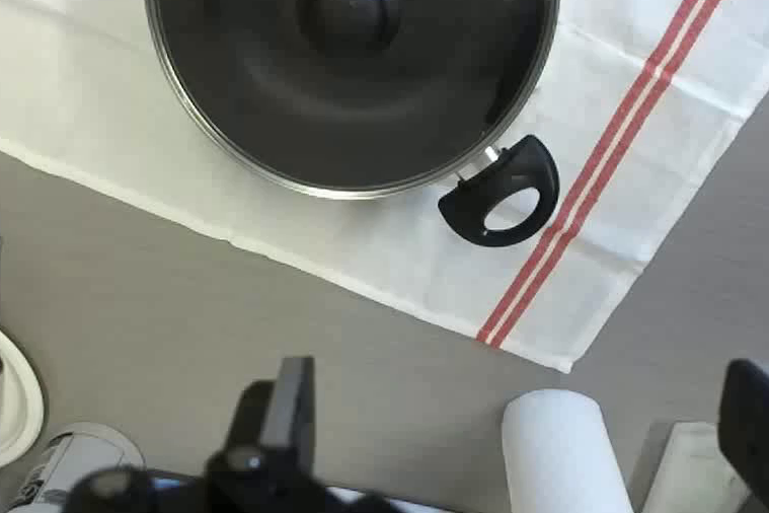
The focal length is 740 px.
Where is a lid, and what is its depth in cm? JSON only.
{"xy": [354, 46], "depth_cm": 40.0}
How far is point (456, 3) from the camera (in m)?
0.47
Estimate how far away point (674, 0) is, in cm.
52.3
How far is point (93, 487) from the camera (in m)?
0.11
